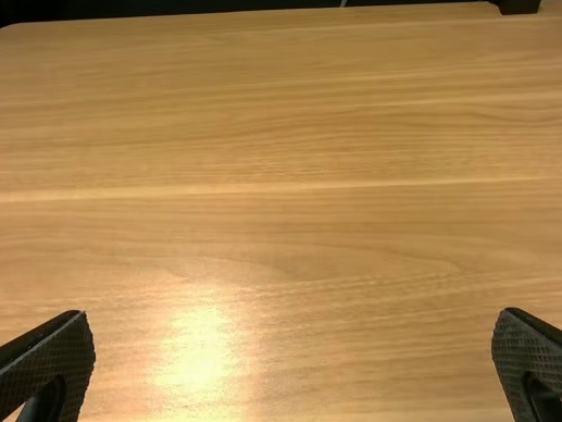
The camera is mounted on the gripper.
what is distance of the wooden table near (x=275, y=149) to the camera
Report lengths in millimeters. A rough figure will do. Return JSON. Answer: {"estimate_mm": 344}
what is distance of the surface at (x=147, y=174) to the camera
Report lengths in millimeters. A rough figure will do. Return JSON. Answer: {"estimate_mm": 331}
Tell me the distance between the camera and the surface at (x=483, y=175). Report lengths in millimeters. A rough figure will do. Return JSON. Answer: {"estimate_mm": 308}
How far away from the viewer does the surface at (x=109, y=120) sit (millimeters)? A rough figure will do. Return JSON. Answer: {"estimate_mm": 388}
Now determine: the surface at (x=79, y=108) or the surface at (x=540, y=231), which is farther from the camera? Return JSON. Answer: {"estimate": "surface at (x=79, y=108)"}
The surface at (x=356, y=357) — depth (millimeters)? A rough figure will do. Return JSON. Answer: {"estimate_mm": 220}
Camera distance of the surface at (x=253, y=384) (millimeters)? A rough figure will do. Return JSON. Answer: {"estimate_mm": 213}
